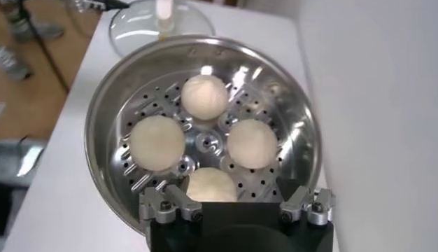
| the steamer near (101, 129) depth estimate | 11.6 inches. |
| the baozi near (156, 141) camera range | 11.6 inches. |
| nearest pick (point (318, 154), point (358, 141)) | Point (318, 154). |
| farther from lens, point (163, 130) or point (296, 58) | Point (296, 58). |
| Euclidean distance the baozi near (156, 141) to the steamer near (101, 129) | 2.8 inches. |
